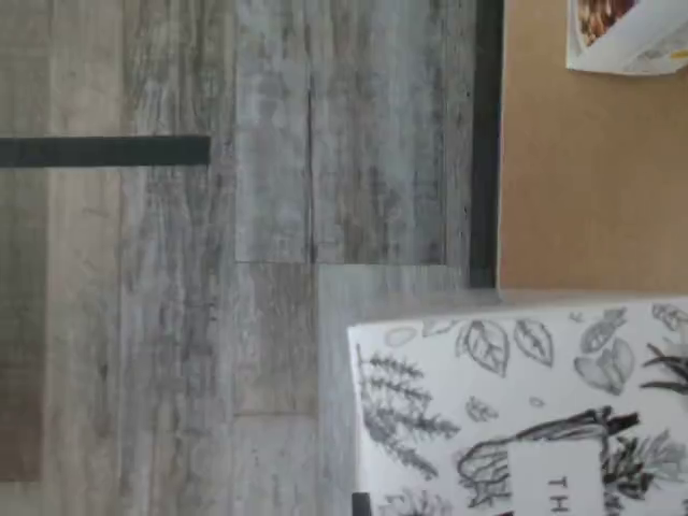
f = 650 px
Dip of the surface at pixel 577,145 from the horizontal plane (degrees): 1 degree
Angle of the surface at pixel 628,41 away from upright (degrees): 2 degrees
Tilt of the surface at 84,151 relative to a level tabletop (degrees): 0 degrees
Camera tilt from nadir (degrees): 3 degrees
